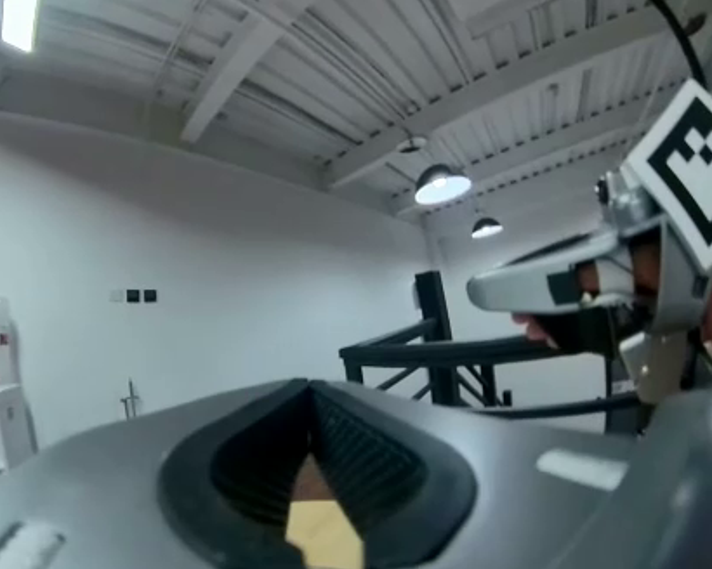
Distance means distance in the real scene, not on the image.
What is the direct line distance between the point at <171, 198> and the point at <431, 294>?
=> 1.93 meters
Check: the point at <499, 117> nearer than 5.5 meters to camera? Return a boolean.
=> true
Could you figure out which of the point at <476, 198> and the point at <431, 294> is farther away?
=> the point at <476, 198>
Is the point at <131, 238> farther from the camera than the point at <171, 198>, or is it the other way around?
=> the point at <171, 198>
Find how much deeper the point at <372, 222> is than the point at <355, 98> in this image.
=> 1.74 meters
